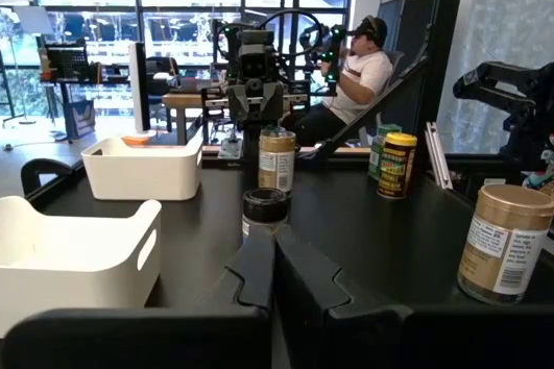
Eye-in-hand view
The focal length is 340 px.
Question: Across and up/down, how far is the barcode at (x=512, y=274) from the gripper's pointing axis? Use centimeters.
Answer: 25.7 centimeters right, then 13.9 centimeters down.

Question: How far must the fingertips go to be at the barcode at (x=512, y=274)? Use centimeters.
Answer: Approximately 34.4 centimeters.

